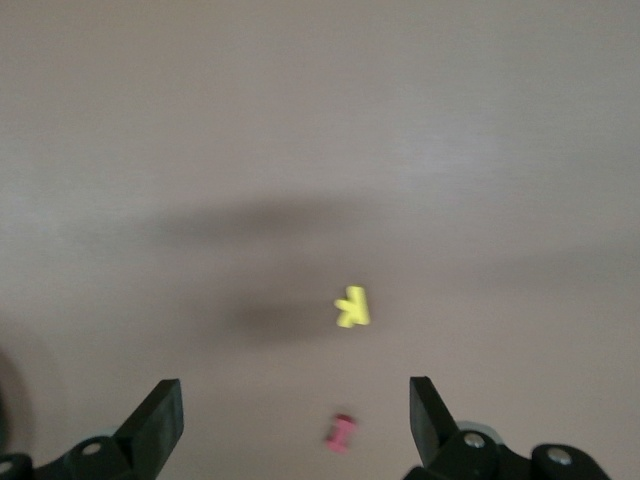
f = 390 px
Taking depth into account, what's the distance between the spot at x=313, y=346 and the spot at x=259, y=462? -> Around 12.3 cm
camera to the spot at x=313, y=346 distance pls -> Around 33.3 cm
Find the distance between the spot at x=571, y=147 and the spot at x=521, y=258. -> Around 9.4 cm
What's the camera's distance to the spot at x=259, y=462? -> Around 35.1 cm
